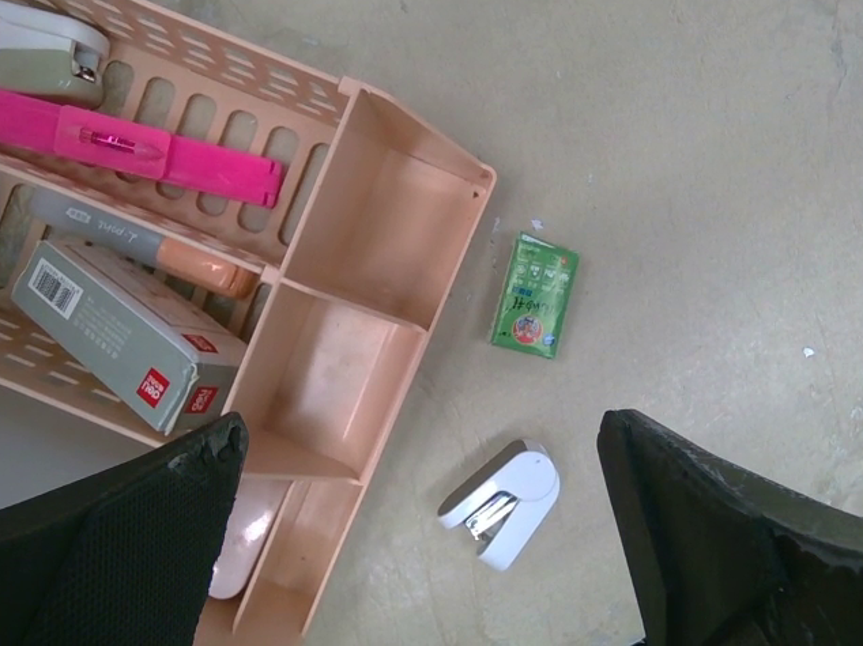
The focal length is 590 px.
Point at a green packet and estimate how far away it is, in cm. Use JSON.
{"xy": [534, 295], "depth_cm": 29.8}
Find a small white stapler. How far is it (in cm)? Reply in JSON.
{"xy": [502, 503], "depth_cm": 29.8}
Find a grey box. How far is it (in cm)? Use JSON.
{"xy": [124, 333], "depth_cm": 24.1}
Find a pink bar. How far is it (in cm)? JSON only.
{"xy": [104, 136], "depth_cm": 28.0}
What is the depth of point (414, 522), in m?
0.322
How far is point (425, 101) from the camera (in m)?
0.313
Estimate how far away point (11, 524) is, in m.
0.080
